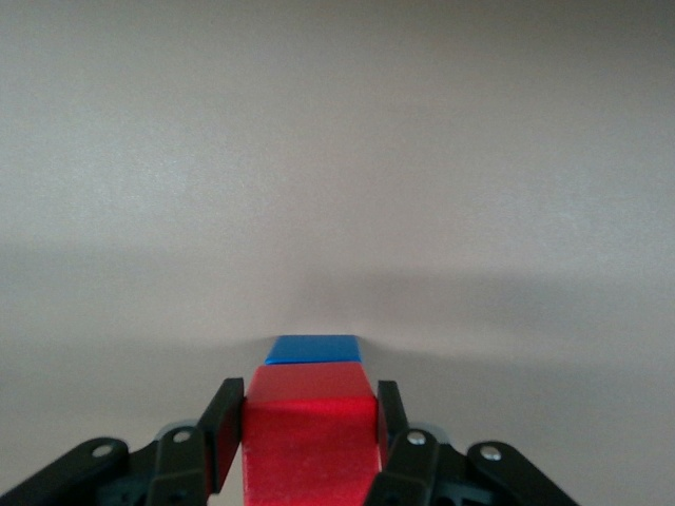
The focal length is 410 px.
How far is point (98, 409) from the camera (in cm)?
24.4
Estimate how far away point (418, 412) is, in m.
0.248
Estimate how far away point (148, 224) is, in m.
0.240
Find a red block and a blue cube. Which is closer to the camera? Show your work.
Red block: pixel (311, 443), depth ≈ 14.8 cm
Blue cube: pixel (313, 349), depth ≈ 22.2 cm
Comparison: 14.8 < 22.2
Closer: red block
